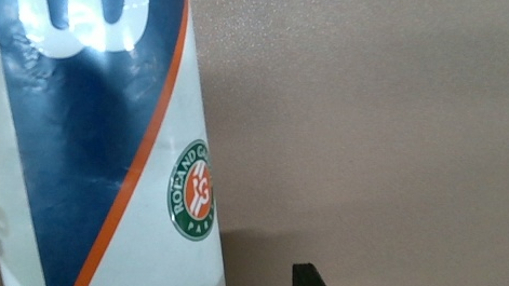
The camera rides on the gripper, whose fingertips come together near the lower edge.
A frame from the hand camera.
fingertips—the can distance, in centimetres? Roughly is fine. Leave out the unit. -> 8
